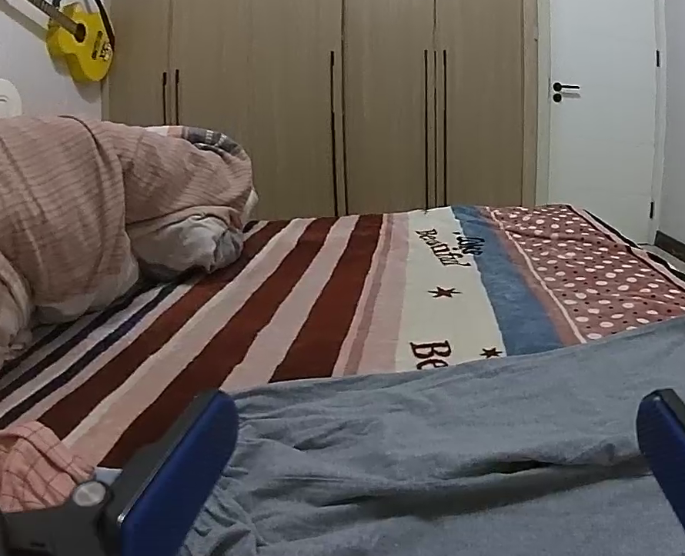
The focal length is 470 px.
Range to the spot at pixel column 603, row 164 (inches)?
Roughly 98.5 in from the viewpoint.
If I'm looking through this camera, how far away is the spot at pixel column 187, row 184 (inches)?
It's 37.7 in away.
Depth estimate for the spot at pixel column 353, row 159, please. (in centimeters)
210.5 cm or so.
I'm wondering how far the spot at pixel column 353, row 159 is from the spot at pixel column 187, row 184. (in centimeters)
~125.6 cm
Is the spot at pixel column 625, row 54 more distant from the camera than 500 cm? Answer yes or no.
No.
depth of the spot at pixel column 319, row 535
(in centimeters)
That's 30.0 cm.
